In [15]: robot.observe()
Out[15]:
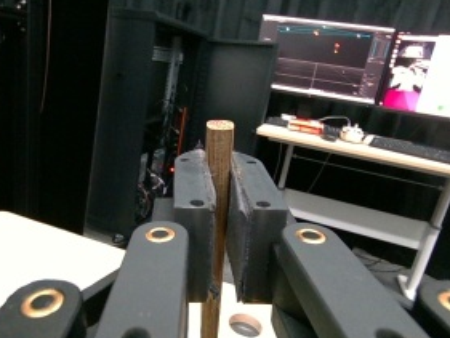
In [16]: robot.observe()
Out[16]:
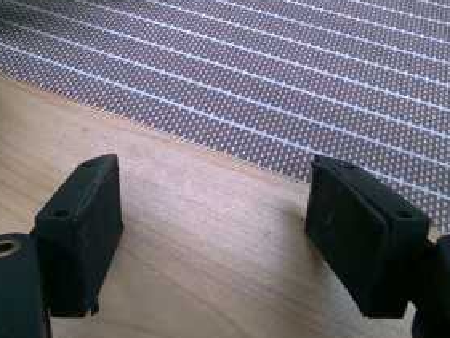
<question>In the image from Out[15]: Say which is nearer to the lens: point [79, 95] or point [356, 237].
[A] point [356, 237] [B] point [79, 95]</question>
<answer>B</answer>
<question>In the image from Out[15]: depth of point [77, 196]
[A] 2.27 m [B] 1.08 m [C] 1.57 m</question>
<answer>C</answer>
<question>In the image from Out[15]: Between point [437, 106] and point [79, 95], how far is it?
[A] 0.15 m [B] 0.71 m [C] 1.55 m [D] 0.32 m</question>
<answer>C</answer>
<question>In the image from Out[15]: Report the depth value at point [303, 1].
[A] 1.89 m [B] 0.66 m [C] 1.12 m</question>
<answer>A</answer>
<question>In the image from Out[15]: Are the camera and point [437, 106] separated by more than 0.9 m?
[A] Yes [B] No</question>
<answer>A</answer>
